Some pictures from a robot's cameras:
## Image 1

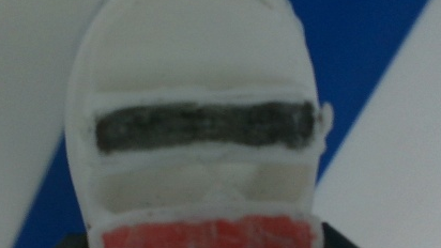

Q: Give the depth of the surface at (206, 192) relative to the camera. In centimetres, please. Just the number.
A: 9
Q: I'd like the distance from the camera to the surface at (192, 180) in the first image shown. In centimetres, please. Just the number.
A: 9
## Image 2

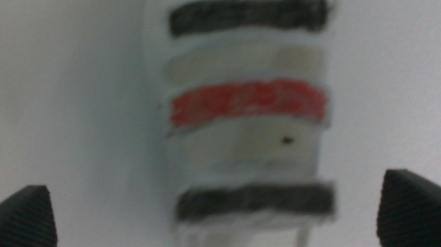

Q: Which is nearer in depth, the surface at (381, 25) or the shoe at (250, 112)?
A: shoe at (250, 112)
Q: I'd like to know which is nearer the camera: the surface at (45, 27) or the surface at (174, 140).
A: surface at (174, 140)
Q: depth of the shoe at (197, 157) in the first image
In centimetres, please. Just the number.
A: 9
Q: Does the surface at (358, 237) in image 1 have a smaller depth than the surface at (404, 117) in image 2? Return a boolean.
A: False
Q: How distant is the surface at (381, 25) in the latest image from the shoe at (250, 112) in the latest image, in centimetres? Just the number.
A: 7
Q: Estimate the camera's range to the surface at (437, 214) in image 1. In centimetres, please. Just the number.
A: 22
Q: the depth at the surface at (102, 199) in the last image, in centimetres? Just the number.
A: 16
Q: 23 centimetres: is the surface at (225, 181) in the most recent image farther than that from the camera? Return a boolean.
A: False
